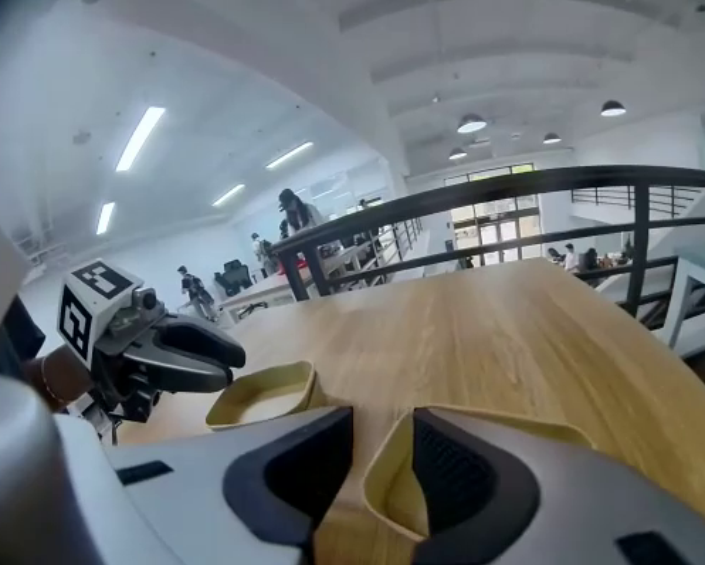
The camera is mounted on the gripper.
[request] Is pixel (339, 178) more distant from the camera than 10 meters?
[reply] No.
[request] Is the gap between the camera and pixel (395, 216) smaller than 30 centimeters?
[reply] No.
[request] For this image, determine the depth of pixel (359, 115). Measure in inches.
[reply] About 91.8 inches.
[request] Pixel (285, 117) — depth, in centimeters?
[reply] About 303.2 centimeters.
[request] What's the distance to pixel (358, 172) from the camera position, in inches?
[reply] About 169.4 inches.
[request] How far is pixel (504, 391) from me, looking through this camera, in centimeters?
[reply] About 19.7 centimeters.
